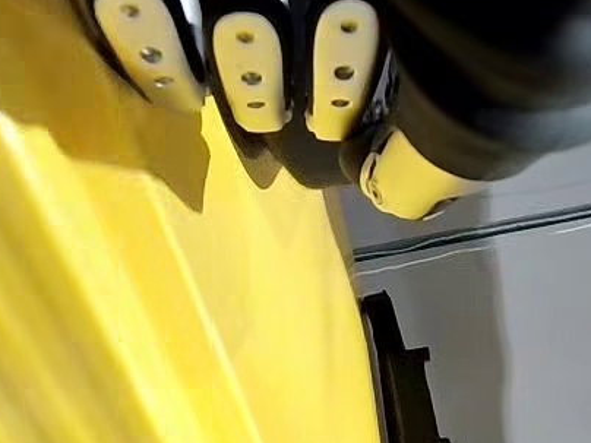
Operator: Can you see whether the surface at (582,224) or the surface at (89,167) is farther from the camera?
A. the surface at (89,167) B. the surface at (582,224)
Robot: B
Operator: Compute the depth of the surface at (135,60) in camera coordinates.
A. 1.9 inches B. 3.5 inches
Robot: B
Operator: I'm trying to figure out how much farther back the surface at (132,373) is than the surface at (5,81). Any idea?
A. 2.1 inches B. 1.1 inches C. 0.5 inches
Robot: B
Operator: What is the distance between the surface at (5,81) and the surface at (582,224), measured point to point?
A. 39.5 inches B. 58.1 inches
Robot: A
